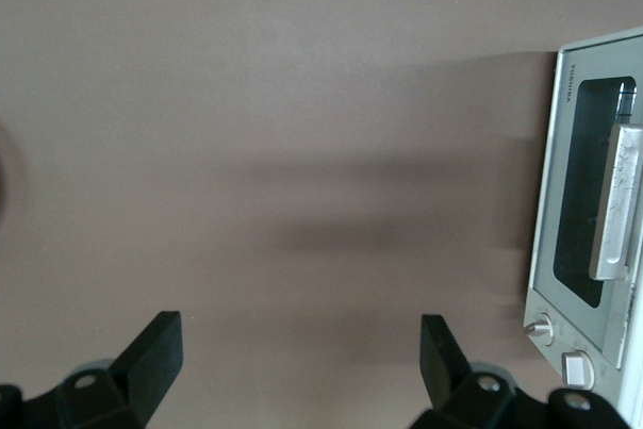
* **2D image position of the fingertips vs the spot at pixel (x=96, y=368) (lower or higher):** higher
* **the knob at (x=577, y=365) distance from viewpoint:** 40.3 cm
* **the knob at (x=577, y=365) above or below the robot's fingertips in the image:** below
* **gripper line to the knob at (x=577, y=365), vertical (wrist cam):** down: 16.8 cm
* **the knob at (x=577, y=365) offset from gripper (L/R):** right: 24.9 cm
